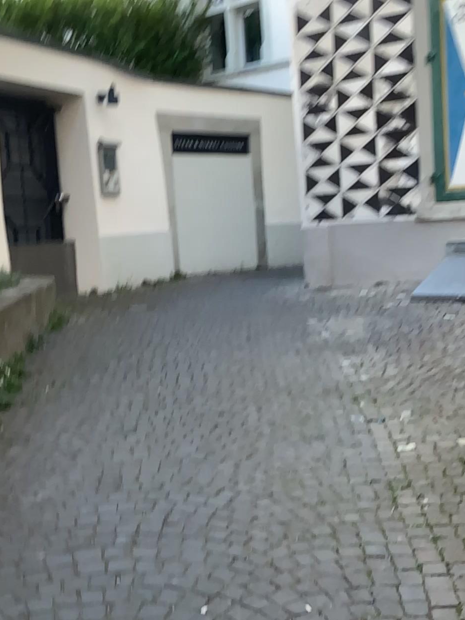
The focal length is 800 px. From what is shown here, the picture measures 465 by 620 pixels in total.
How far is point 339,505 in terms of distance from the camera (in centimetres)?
295

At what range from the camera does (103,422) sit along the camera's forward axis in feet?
12.8

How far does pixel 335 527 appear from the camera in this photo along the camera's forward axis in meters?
2.77

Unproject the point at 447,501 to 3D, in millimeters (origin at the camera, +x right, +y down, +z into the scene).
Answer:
(780, 695, 2926)

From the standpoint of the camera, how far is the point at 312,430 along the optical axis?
149 inches

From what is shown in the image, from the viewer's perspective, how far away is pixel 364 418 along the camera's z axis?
3928 mm

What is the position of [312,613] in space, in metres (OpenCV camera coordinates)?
(0.22, 0.85, 2.25)

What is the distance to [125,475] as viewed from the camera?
127 inches

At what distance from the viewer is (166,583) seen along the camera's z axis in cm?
241

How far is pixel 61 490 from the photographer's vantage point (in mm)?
3079

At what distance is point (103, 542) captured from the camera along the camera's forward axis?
2658 mm

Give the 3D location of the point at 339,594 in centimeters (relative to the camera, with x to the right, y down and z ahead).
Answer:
(31, 83, 235)
